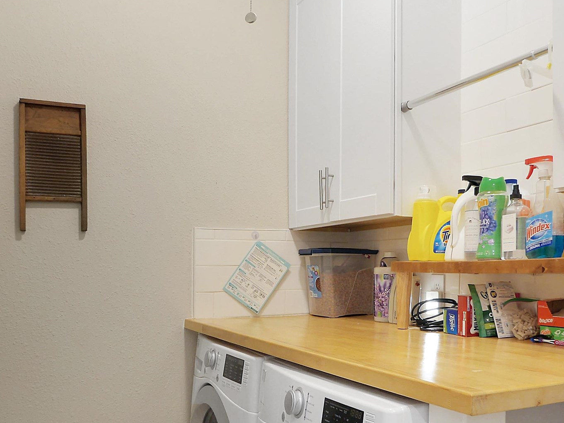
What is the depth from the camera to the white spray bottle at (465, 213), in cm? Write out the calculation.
Edges: (473, 175), (459, 260)
True span across the line of sight: about 27.7 cm
Span in the image = sqrt((473 - 459)^2 + (260 - 175)^2) = 86 px
Focal length: about 520 px
Depth = focal length * true span / span in the image = 520 * 27.7 / 86 = 167.5 cm
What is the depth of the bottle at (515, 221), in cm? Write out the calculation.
Edges: (517, 183), (511, 259)
True span across the line of sight: about 21.8 cm
Span in the image = sqrt((517 - 511)^2 + (259 - 183)^2) = 76 px
Depth = focal length * true span / span in the image = 520 * 21.8 / 76 = 149.2 cm
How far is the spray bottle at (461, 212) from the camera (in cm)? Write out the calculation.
Edges: (473, 176), (459, 260)
True span across the line of sight: about 27.6 cm
Span in the image = sqrt((473 - 459)^2 + (260 - 176)^2) = 85 px
Depth = focal length * true span / span in the image = 520 * 27.6 / 85 = 168.8 cm
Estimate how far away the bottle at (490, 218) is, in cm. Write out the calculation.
Edges: (492, 178), (491, 259)
True span across the line of sight: about 24.6 cm
Span in the image = sqrt((492 - 491)^2 + (259 - 178)^2) = 81 px
Depth = focal length * true span / span in the image = 520 * 24.6 / 81 = 157.9 cm
